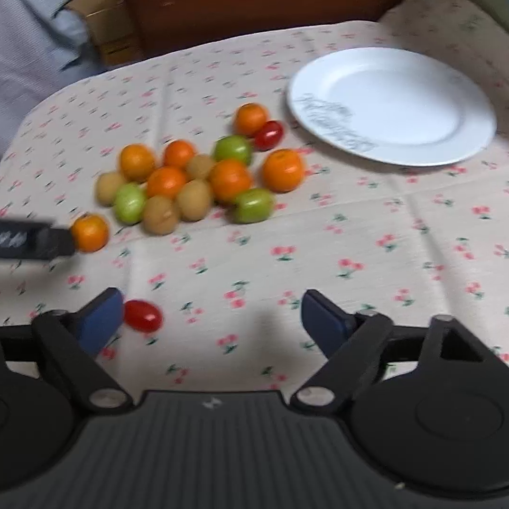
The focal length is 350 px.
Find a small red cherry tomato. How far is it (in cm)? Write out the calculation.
Location: (143, 315)
Edges: (134, 331), (150, 302)
Span in the image = √((150 − 134)² + (331 − 302)²) = 33 px
Physical span ≈ 2.0 cm
Depth = focal length × physical span / span in the image = 350 × 2.0 / 33 = 21.2 cm
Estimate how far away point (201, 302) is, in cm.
21.4
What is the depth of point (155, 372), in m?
0.190
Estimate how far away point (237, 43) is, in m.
0.440
